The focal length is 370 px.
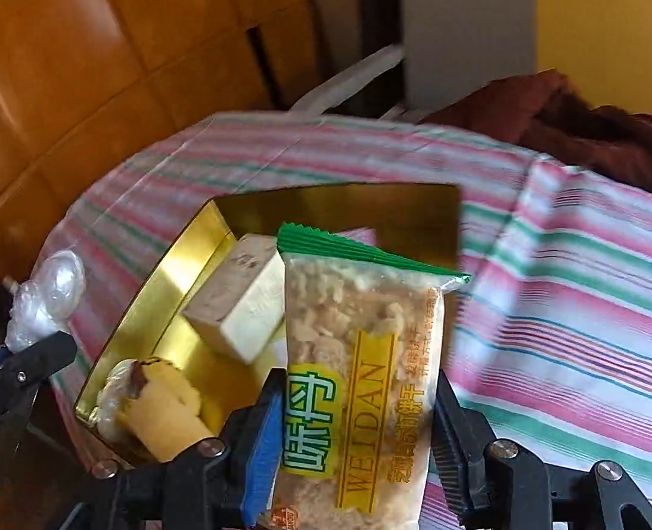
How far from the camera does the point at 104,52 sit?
0.709 meters

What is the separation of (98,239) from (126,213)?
70 mm

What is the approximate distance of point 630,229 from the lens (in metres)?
0.259

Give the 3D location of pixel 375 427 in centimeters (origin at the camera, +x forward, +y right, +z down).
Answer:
(9.5, 1.3, 4.6)

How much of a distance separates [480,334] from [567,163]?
300 mm

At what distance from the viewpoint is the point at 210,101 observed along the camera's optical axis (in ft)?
3.359

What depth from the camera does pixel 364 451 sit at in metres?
0.095

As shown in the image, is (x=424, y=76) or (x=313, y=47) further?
(x=313, y=47)

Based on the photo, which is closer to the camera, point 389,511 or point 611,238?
point 389,511

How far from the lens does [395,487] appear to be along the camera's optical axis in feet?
0.305

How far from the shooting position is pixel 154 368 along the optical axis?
242mm

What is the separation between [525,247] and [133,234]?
1.748 feet

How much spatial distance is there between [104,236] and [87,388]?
1.276 ft

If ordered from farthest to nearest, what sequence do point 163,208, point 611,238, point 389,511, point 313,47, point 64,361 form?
point 313,47 → point 163,208 → point 611,238 → point 64,361 → point 389,511

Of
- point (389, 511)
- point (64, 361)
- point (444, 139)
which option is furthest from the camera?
point (444, 139)

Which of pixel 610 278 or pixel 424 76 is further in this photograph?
pixel 424 76

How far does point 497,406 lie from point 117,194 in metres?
0.765

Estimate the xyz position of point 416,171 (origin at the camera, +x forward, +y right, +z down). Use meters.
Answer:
(0.403, 0.102, -0.108)

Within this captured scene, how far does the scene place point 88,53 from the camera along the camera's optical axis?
67.4 cm

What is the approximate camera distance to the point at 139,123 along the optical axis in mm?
872

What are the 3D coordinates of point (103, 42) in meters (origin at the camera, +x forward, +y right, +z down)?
(0.692, -0.591, -0.582)

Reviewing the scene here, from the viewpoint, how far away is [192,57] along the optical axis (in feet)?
3.017

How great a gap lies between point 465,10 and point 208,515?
3.303ft
